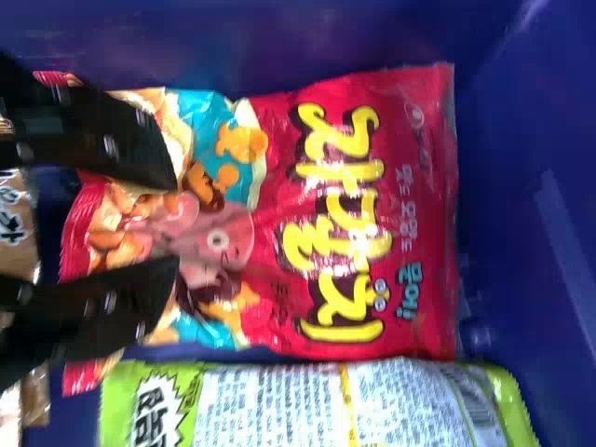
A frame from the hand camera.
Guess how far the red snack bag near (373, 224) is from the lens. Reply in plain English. Judging by eye, the red snack bag near (373, 224) is 0.197m from the camera.
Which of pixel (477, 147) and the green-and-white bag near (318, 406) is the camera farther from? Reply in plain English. Between pixel (477, 147) and the green-and-white bag near (318, 406), the greater distance from the camera belongs to pixel (477, 147).
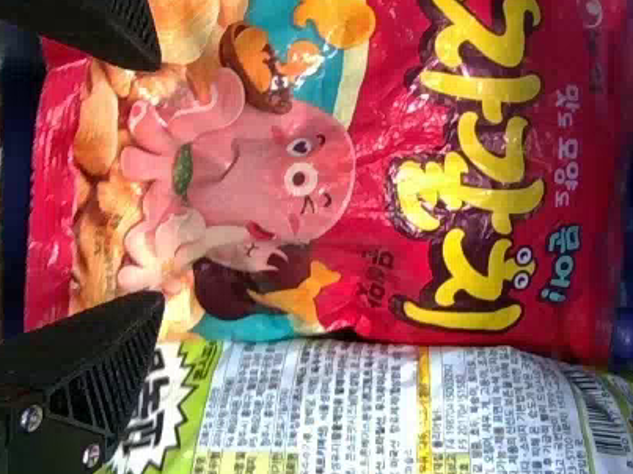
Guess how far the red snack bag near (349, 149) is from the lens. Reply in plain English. Judging by eye, the red snack bag near (349, 149) is 0.213m from the camera.
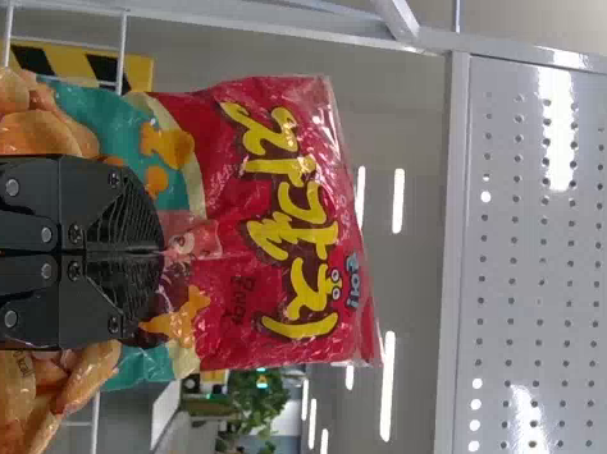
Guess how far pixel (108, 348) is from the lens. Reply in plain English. Judging by eye, pixel (108, 348) is 0.195m from the camera.
